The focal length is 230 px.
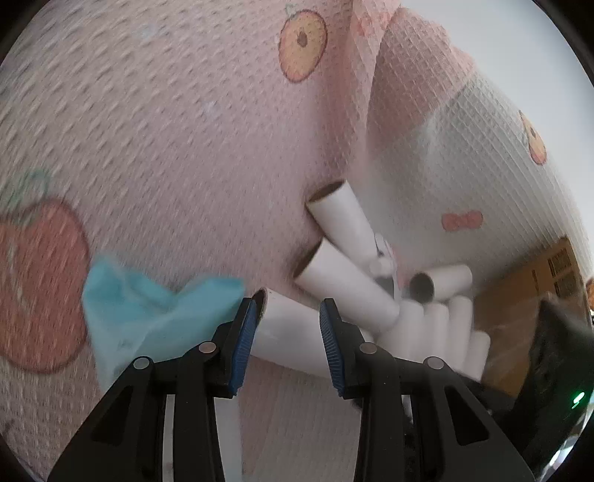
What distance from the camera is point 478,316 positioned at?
24.6 centimetres

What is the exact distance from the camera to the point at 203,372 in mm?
61

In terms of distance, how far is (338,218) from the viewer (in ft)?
0.599

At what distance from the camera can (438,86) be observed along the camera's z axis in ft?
0.437

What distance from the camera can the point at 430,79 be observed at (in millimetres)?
132

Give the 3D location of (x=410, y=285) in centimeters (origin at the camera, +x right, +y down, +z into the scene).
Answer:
(14.3, 4.9, 25.2)

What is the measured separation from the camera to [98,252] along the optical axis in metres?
0.075

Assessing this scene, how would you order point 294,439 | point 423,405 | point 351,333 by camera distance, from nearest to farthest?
point 423,405
point 351,333
point 294,439

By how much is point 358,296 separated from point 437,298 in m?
0.125

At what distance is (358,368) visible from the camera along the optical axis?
0.067 meters

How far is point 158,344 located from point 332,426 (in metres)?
0.158

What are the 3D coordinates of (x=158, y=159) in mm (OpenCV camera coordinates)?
(-66, -43, 92)

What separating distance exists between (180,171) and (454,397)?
0.152m

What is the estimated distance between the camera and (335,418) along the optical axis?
15.3 cm

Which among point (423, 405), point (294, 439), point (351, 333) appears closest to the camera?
point (423, 405)

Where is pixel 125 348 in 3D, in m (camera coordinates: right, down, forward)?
(-0.072, 0.044, 0.072)

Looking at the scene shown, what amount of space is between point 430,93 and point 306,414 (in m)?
0.296

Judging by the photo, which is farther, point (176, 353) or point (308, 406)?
point (308, 406)

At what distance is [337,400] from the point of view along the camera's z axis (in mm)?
161

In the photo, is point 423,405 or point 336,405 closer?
point 423,405

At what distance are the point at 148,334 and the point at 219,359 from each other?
0.040 metres

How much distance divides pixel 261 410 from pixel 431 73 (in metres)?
0.316

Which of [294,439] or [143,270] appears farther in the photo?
[294,439]
